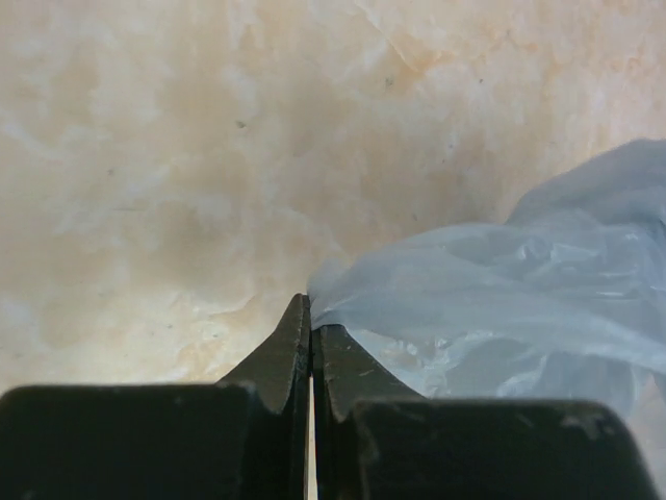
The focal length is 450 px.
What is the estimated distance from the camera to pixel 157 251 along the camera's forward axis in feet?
0.644

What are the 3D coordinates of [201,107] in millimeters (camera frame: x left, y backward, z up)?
(60, -201, 64)

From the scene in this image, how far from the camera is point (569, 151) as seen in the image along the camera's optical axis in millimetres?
398

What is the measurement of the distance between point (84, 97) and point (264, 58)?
85 mm

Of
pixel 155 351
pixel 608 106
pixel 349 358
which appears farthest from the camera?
pixel 608 106

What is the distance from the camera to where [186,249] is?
0.204 metres

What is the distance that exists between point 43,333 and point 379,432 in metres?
0.185

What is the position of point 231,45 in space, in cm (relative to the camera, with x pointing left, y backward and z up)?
(4.7, -20.6, 9.5)

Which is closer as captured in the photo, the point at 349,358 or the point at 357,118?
the point at 349,358

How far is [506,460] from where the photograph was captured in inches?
1.24

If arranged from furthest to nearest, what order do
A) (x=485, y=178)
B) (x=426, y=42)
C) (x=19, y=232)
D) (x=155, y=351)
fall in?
(x=485, y=178)
(x=426, y=42)
(x=155, y=351)
(x=19, y=232)

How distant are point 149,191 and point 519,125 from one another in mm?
281

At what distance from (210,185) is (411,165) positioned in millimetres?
133

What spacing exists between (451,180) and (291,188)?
0.415ft

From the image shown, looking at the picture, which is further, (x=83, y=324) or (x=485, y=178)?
(x=485, y=178)

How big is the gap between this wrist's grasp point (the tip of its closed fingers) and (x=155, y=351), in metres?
0.094

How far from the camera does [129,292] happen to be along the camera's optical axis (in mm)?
191

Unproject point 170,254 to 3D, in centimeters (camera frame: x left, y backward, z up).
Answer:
(7.4, -20.0, -0.2)

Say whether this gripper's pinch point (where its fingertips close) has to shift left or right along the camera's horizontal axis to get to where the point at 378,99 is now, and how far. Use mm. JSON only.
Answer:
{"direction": "right", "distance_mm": 33}

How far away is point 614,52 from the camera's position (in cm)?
42.8

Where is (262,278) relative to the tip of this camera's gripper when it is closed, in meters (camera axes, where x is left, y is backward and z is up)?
(0.029, -0.081, 0.005)

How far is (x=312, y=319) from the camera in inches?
4.86

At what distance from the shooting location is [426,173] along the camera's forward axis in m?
0.293

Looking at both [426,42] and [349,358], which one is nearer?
[349,358]

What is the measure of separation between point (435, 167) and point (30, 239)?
23.1 centimetres

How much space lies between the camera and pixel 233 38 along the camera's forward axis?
0.207 m

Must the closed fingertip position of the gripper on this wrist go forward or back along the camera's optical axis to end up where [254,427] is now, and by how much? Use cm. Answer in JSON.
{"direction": "back", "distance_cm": 10.9}
